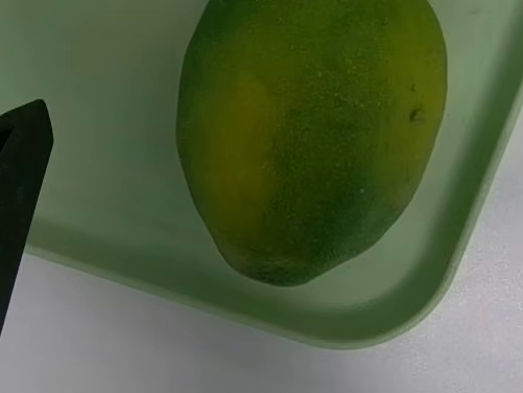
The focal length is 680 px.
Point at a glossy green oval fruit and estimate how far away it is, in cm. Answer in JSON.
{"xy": [311, 109], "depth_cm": 13.9}
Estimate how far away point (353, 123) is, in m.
0.141
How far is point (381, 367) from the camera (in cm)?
21.9
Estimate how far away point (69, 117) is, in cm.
20.5
